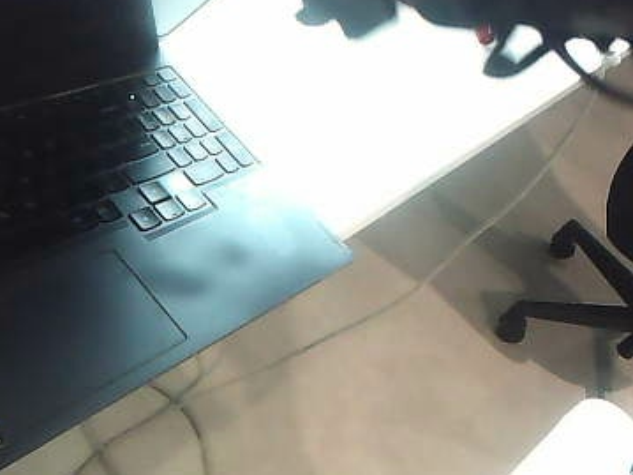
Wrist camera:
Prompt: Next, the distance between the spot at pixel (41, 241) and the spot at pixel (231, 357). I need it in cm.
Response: Straight line: 99.1 cm.

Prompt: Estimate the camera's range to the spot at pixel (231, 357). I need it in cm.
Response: Around 144.4 cm.

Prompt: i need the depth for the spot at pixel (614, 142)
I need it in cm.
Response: 255.0 cm.

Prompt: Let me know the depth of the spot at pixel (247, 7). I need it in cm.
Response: Approximately 76.9 cm.

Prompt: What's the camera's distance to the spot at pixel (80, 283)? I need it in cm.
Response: Roughly 47.0 cm.

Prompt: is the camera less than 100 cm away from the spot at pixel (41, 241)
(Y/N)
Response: Y

